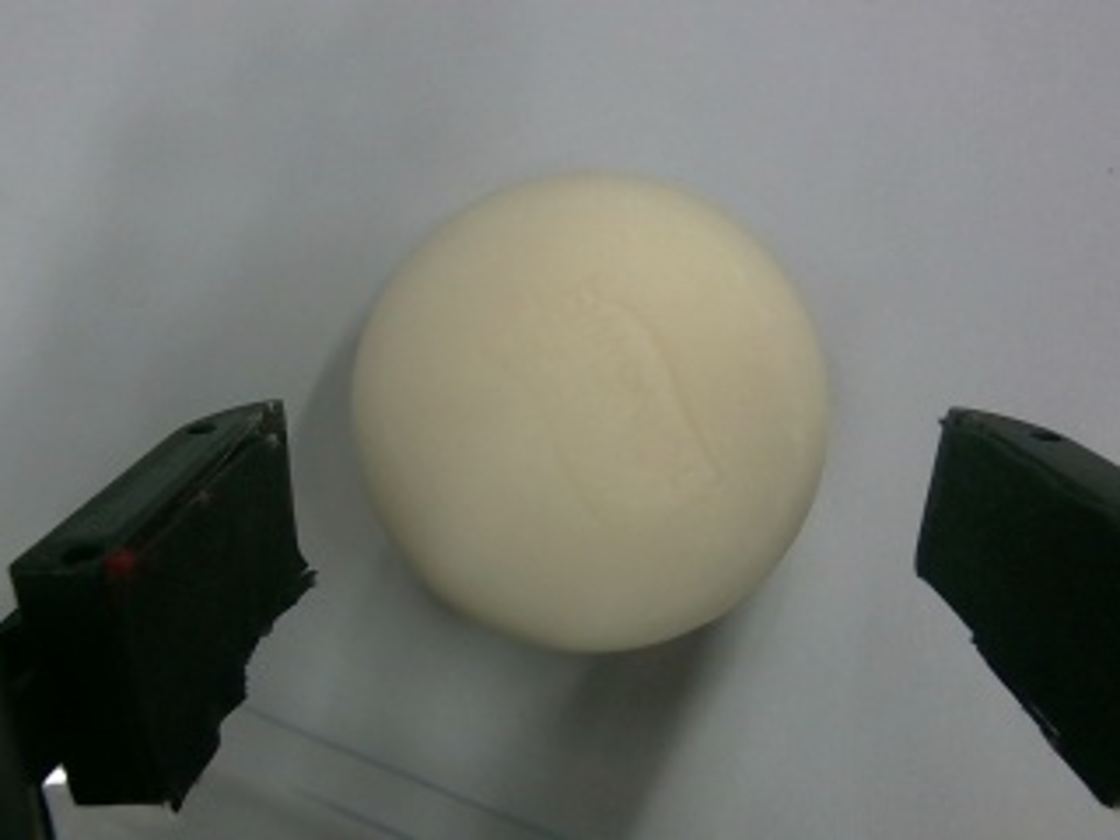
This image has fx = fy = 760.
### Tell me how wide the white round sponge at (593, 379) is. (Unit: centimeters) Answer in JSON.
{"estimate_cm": 6.1}

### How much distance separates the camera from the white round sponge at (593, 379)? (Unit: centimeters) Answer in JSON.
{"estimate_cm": 9.7}

